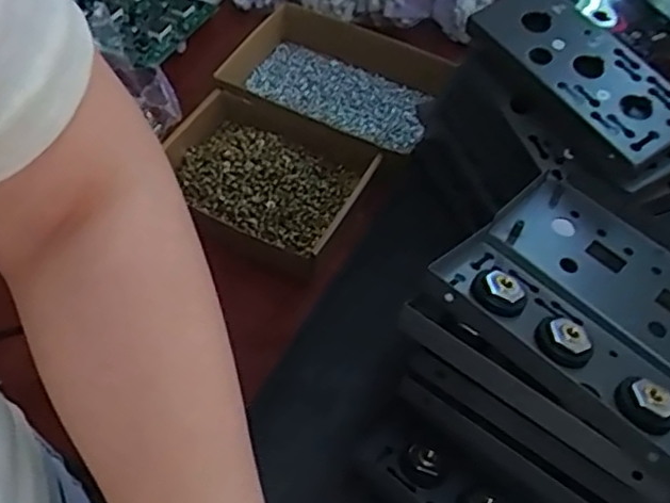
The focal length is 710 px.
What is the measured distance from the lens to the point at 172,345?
0.887 feet

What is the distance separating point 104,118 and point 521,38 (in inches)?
12.86

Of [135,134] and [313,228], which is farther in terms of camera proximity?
[313,228]

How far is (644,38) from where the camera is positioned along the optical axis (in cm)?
49.5

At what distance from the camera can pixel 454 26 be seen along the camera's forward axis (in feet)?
2.517

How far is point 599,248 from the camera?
1.387ft

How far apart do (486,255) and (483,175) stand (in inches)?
5.28

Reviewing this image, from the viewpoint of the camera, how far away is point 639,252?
42.7 centimetres

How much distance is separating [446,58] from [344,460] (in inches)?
17.32

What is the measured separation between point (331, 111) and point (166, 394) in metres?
0.468

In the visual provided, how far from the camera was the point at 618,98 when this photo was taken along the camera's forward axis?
1.495 ft

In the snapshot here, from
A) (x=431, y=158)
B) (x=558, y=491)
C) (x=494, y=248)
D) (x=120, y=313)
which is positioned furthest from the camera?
(x=431, y=158)

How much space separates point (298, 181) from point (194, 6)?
264 millimetres

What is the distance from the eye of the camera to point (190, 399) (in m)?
0.270

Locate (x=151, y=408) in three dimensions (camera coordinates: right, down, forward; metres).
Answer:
(-0.068, 0.058, 0.265)

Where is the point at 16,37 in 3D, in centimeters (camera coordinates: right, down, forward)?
(-9.1, -6.1, 20.4)

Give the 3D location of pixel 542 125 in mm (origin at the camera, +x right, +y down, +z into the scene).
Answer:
(143, -87, 481)

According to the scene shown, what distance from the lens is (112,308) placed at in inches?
10.30

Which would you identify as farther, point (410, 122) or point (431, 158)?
point (410, 122)

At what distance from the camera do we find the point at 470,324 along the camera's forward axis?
14.40 inches

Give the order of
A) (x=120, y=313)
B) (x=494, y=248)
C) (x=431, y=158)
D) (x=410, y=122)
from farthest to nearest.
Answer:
(x=410, y=122)
(x=431, y=158)
(x=494, y=248)
(x=120, y=313)

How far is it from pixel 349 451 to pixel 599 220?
210 mm

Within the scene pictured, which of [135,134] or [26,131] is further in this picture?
[135,134]
